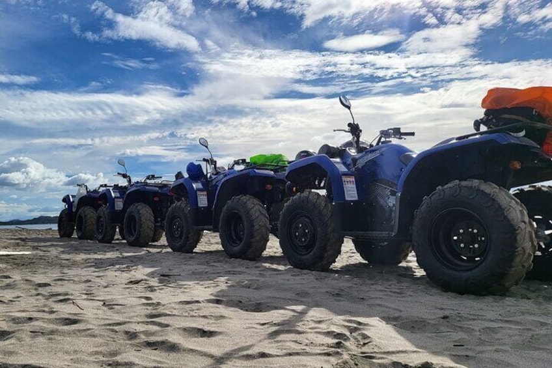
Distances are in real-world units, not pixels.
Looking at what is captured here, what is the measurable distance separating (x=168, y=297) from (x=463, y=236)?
9.45ft

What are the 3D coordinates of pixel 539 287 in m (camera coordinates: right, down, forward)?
(2.90, 1.14, 4.77)

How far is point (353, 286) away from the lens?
15.2ft

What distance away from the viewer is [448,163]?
4863 mm

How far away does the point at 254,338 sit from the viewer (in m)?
2.72

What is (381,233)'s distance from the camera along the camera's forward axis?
5.52 meters

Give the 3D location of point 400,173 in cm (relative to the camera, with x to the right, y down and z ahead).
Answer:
(167, -14, 585)

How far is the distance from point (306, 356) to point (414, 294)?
2.19m

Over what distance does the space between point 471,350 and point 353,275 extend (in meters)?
3.03

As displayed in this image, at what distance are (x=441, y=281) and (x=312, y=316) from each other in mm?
1714

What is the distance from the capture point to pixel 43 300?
3.88 m

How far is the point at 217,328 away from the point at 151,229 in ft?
27.3

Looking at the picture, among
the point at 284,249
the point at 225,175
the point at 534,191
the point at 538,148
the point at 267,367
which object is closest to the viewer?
the point at 267,367

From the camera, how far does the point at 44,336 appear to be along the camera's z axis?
9.13 feet

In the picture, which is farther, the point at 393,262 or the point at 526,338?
the point at 393,262

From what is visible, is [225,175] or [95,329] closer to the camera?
[95,329]

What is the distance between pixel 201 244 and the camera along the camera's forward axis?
37.6ft

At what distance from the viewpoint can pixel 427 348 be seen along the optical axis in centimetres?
258

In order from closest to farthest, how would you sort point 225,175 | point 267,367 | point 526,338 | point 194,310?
point 267,367
point 526,338
point 194,310
point 225,175

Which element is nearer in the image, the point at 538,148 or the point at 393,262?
the point at 538,148

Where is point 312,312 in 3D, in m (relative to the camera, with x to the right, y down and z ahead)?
(0.28, 1.00, 3.40)

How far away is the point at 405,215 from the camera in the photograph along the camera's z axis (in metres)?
4.93

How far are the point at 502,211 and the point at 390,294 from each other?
4.17 feet
